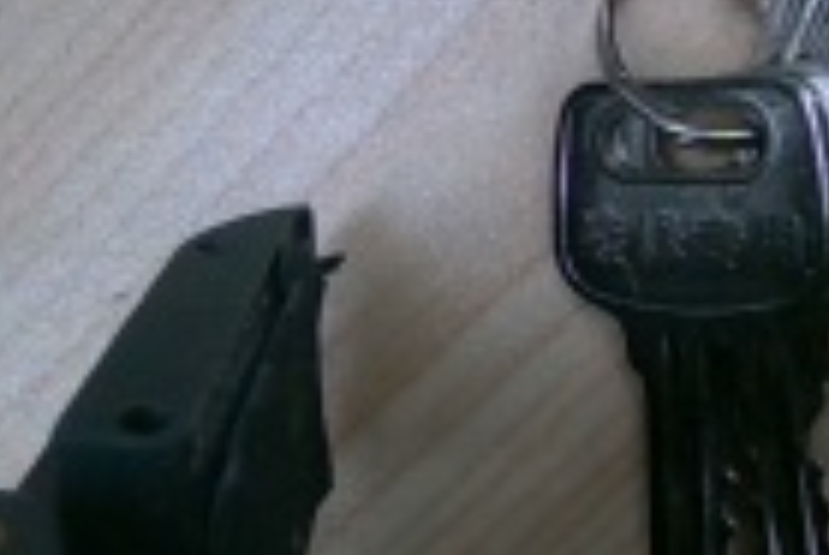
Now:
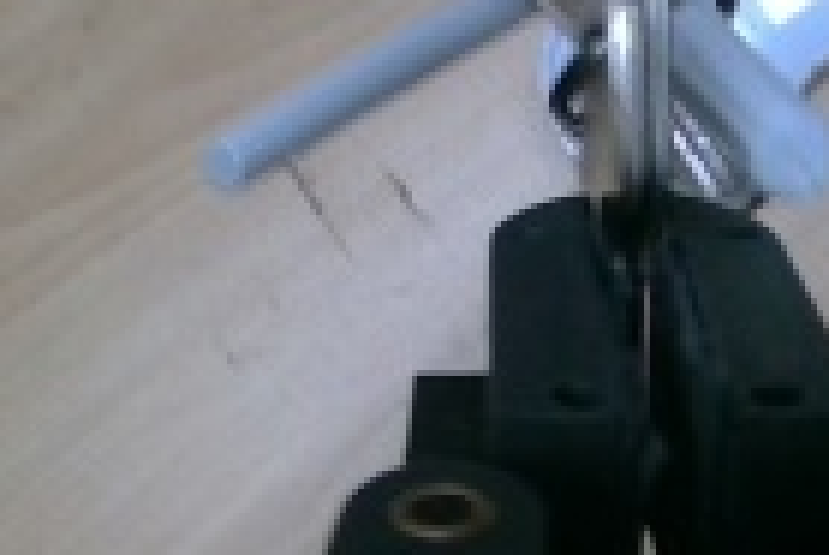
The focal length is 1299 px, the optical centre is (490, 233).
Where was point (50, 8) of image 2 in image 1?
out of view
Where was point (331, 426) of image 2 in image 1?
out of view
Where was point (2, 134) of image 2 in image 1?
out of view
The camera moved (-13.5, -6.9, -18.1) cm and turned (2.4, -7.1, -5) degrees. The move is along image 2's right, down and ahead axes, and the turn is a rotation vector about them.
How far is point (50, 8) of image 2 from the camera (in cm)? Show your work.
In image 1: out of view, so can't triangulate
Depth ≈ 35.3 cm
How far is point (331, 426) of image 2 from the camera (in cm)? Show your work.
In image 1: out of view, so can't triangulate
Depth ≈ 33.4 cm
